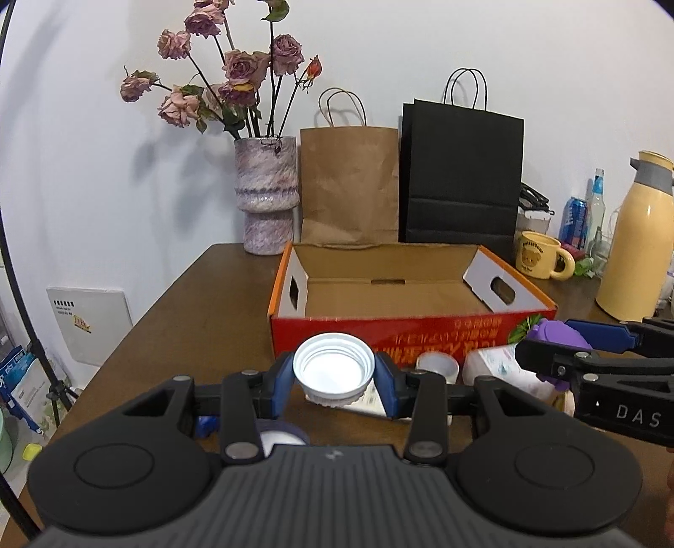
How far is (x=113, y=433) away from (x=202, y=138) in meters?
0.734

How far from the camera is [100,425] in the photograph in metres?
0.055

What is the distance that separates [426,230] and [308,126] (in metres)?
0.339

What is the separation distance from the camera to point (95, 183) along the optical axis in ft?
2.165

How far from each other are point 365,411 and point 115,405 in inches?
9.96

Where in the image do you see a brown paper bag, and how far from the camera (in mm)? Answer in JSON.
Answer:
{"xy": [350, 181], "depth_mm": 619}

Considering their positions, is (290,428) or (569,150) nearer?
(290,428)

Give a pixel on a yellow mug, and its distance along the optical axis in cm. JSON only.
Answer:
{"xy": [541, 255], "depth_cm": 54.1}

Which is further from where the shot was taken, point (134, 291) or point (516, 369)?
point (134, 291)

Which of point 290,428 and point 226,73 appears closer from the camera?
point 290,428

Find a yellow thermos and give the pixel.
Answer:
[636, 240]

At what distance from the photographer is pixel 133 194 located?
2.236 feet

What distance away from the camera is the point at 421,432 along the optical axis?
6.7 centimetres

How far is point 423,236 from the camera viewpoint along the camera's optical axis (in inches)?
24.22

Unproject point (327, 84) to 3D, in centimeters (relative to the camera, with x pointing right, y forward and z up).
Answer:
(-1.6, 58.9, 42.8)

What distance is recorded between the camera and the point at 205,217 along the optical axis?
714mm

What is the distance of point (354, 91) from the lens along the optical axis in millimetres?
596

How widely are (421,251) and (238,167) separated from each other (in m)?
0.376

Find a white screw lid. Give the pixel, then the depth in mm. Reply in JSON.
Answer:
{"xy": [334, 369], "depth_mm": 147}

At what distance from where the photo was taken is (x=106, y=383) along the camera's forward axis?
271 millimetres

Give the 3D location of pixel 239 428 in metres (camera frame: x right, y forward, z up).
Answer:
(-0.023, 0.068, -0.036)

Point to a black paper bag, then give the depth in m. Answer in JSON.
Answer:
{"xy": [461, 177], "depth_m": 0.567}

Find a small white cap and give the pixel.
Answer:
(436, 366)
